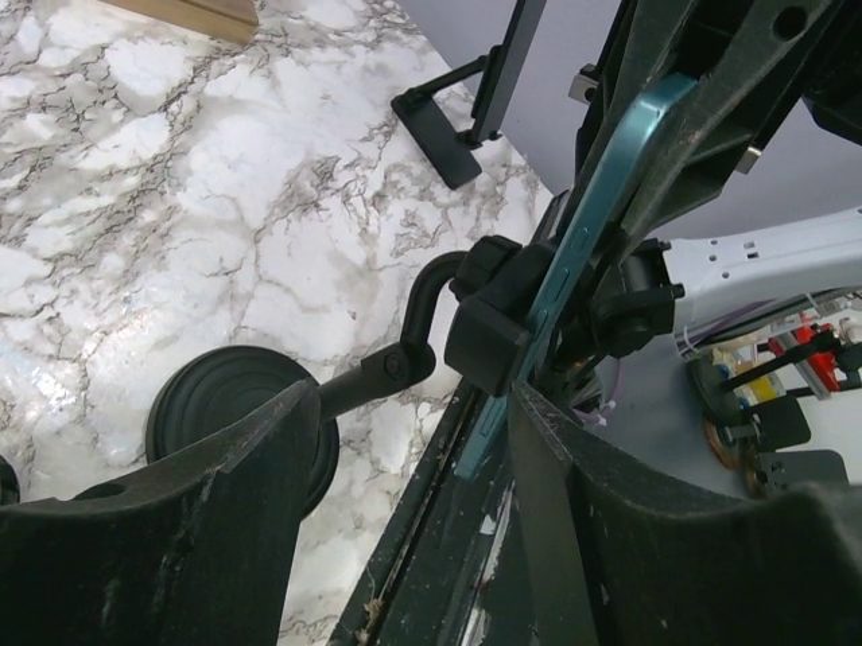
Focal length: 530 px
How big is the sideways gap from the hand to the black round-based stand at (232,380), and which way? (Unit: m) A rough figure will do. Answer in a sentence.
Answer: For the fingers to line up with the black round-based stand at (232,380), the hand should shift 0.11 metres to the left.
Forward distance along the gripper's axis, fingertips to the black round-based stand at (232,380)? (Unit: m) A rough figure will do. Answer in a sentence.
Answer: For the fingertips to be even with the black round-based stand at (232,380), the arm must advance 0.09 metres.
